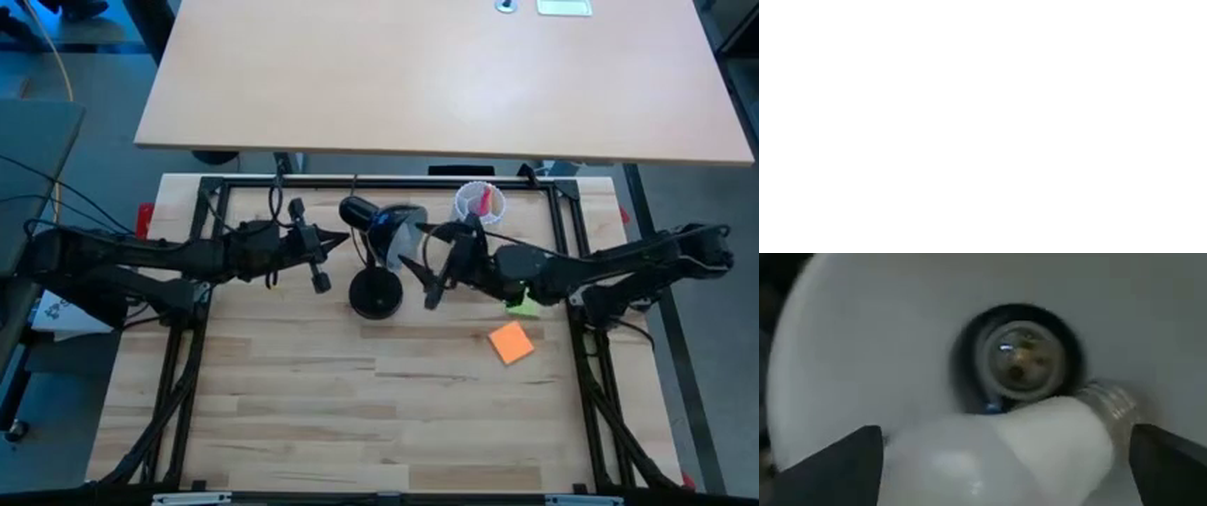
Input: My fingers vs the white lightbulb at (975, 488): how far apart, left to right (millimetres)?
Output: 9mm to the left.
